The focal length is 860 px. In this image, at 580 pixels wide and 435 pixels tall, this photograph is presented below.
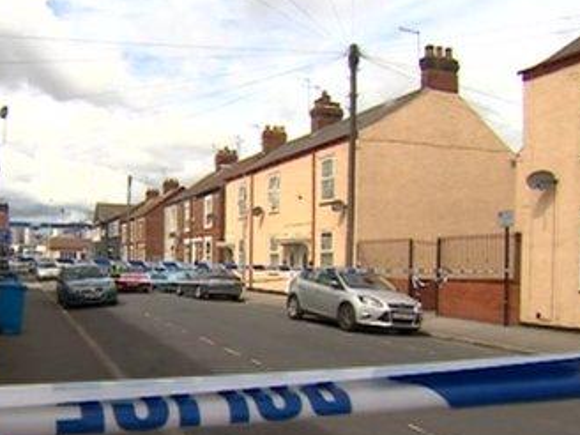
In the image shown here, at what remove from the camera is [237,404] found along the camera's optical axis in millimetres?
2900

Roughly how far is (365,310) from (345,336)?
1323 mm

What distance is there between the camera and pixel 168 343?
15.4 m

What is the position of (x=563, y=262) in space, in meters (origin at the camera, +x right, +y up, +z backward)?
(6.03, -1.00, -18.96)

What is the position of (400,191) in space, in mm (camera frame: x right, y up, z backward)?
(4221, 974, -32787)

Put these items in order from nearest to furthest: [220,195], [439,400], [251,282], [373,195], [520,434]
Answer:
[439,400] → [520,434] → [373,195] → [251,282] → [220,195]

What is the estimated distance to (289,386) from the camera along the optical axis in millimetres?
3072

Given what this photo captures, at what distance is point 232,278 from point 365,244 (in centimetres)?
557

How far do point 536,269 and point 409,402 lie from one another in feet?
57.3

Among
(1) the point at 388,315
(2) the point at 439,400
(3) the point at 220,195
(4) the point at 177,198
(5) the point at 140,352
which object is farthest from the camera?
(4) the point at 177,198

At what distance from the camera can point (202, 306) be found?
90.2 ft

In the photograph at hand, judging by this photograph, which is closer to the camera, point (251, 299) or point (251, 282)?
point (251, 299)

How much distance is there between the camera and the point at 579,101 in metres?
18.9

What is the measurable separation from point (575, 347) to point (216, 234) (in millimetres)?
37400

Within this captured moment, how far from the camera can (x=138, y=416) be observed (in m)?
2.75

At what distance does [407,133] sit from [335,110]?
1028 centimetres

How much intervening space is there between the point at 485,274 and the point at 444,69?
48.1 feet

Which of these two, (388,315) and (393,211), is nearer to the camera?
(388,315)

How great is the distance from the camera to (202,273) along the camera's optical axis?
112 feet

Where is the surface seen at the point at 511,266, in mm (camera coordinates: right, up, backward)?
(5392, -1186, -20852)

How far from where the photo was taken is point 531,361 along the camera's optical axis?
348cm

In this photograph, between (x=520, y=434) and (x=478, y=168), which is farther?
(x=478, y=168)

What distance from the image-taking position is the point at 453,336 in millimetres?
18323
